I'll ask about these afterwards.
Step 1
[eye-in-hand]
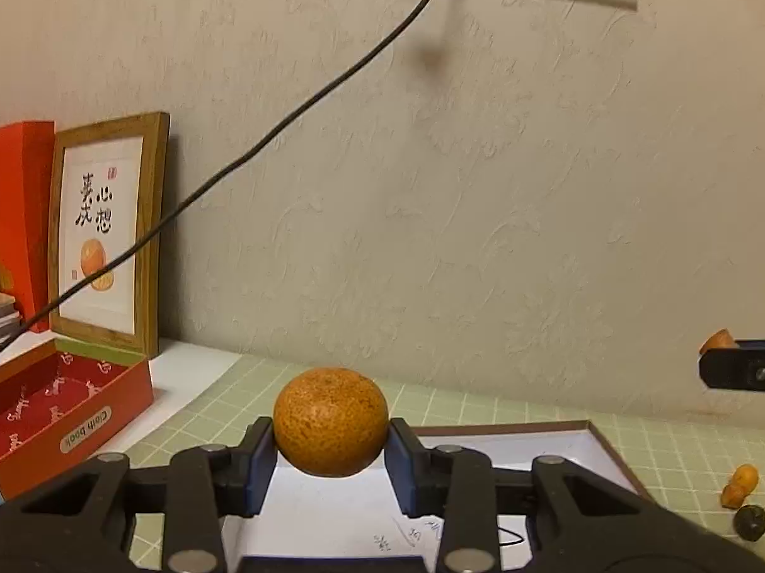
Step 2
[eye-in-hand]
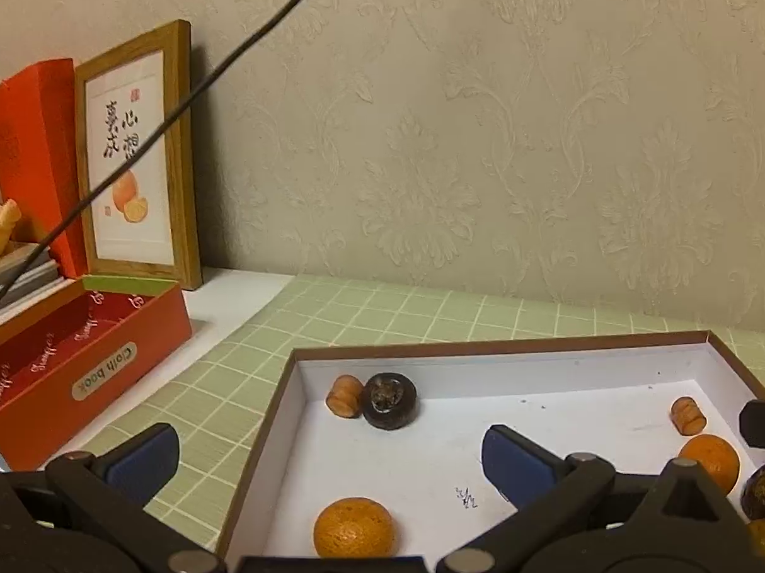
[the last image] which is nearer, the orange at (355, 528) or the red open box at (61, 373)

the orange

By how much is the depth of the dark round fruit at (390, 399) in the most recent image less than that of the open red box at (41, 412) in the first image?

17.5 cm

